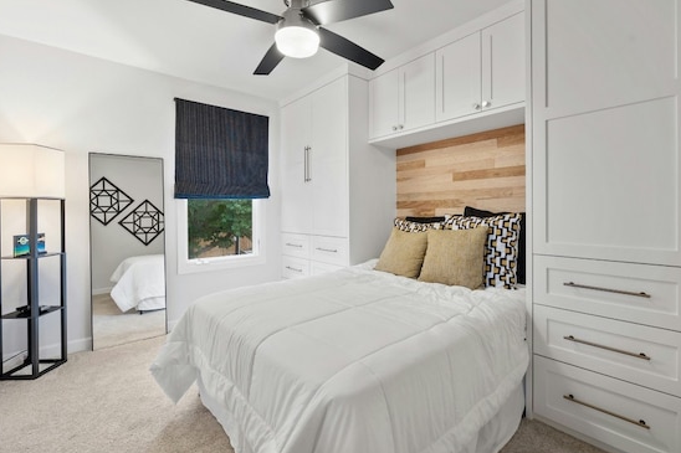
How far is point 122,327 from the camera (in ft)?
10.3

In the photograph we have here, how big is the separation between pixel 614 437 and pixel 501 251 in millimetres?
1051

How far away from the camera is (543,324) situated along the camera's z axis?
74.8 inches

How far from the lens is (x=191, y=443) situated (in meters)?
1.79

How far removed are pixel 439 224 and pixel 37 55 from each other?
3493mm

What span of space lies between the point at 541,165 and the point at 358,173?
162 centimetres

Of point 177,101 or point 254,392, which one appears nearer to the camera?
point 254,392

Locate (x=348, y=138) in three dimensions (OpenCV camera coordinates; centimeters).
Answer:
(8, -81, 306)

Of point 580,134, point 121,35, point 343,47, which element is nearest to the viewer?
point 580,134

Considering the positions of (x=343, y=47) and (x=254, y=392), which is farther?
(x=343, y=47)

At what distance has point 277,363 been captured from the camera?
4.29 ft

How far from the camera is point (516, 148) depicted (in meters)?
2.51

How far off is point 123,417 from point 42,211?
6.06 feet

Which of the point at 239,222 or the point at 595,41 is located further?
the point at 239,222

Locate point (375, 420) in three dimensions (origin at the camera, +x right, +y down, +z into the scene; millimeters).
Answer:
(111, 598, 1075)

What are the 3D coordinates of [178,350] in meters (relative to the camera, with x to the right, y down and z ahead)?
(-0.93, 0.71, 1.99)

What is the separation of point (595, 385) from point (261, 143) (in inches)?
140

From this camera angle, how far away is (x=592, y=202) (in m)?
1.69

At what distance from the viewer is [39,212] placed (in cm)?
276

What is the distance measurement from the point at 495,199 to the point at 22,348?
3909 millimetres

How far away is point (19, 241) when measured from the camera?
255 cm

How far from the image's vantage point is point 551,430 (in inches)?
74.0

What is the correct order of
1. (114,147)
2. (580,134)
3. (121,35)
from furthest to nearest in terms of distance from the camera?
1. (114,147)
2. (121,35)
3. (580,134)
